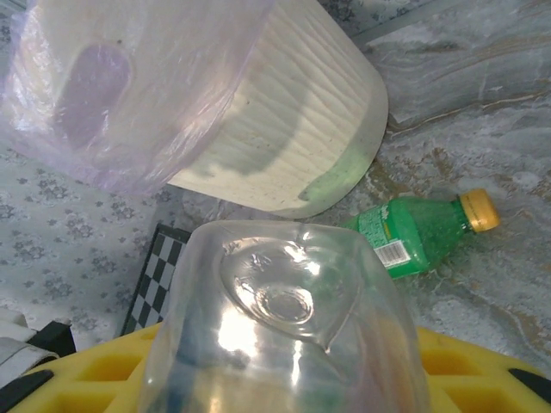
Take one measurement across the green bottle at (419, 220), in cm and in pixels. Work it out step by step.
Actual span ≈ 5.5 cm
Endpoints: (409, 196), (438, 262)
Apparent span = √((438 − 409)² + (262 − 196)²) = 72 px
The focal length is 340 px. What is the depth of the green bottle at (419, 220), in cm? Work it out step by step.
Distance = focal length × actual span / apparent span = 340 × 5.5 / 72 = 26.0 cm
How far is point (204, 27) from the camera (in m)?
0.202
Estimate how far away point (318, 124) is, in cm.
29.8
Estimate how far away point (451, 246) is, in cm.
25.8
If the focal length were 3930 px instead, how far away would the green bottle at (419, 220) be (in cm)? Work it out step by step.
Distance = focal length × actual span / apparent span = 3930 × 5.5 / 72 = 300.2 cm
